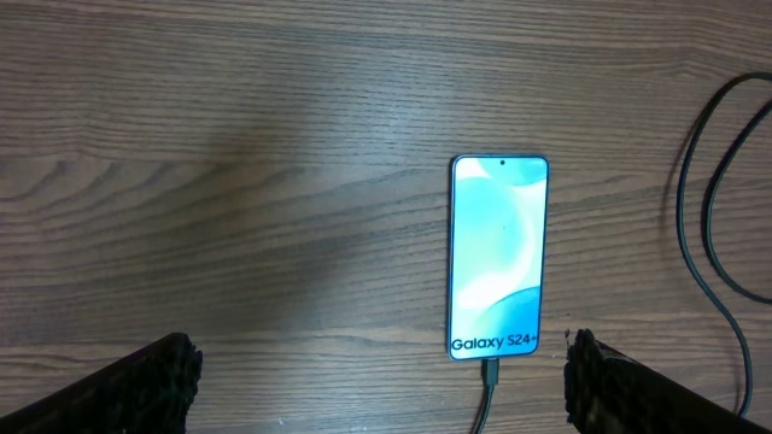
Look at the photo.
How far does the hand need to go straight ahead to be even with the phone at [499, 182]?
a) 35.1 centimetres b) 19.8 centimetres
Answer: b
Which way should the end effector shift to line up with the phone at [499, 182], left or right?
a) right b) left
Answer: a
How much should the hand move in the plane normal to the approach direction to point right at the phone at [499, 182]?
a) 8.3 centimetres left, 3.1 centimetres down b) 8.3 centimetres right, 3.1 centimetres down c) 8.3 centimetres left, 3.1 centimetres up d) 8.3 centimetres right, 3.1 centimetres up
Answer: b
